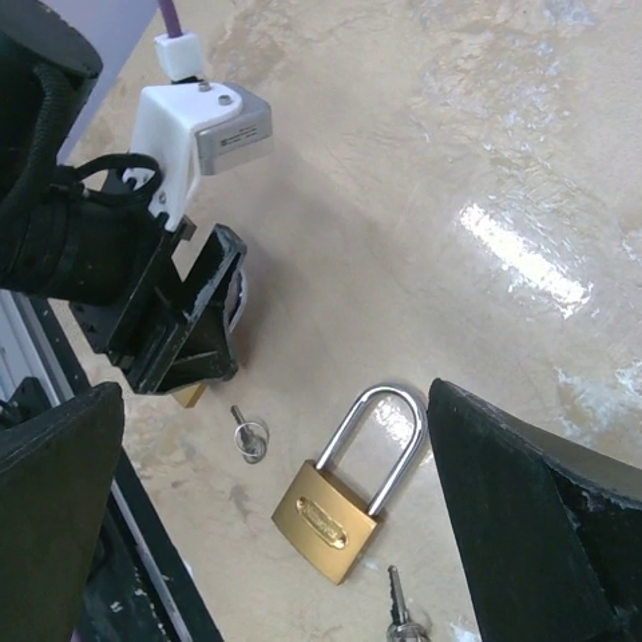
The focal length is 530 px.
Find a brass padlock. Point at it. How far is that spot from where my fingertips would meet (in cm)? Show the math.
Where the fingertips would meet: pixel (273, 392), depth ≈ 14.9 cm
Brass padlock: pixel (318, 515), depth ≈ 30.3 cm
Forward = object depth − fingertip depth = 30.3 − 14.9 = 15.4 cm
Right of the fingertips ≈ 2.5 cm
Down from the fingertips ≈ 9.0 cm
Distance = √(forward² + right² + down²) = √(15.4² + 2.5² + 9.0²) = 18.0 cm
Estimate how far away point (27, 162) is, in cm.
19.6
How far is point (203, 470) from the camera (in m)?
0.377
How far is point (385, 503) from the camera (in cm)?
29.7
